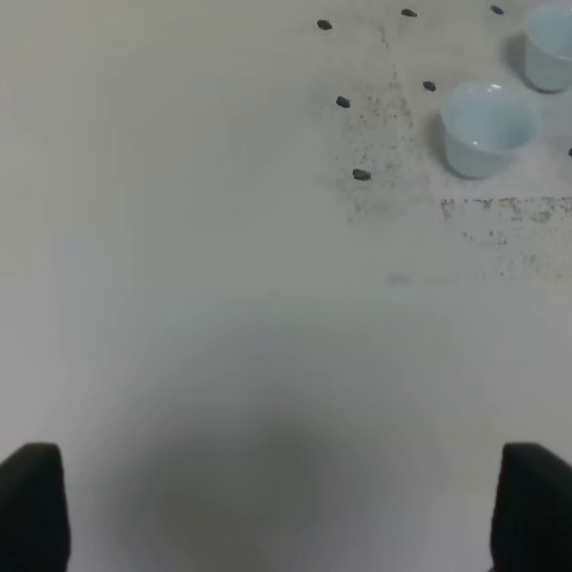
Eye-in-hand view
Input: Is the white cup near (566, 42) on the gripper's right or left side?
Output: right
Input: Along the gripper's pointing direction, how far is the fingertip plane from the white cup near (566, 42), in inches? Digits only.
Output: 15.2
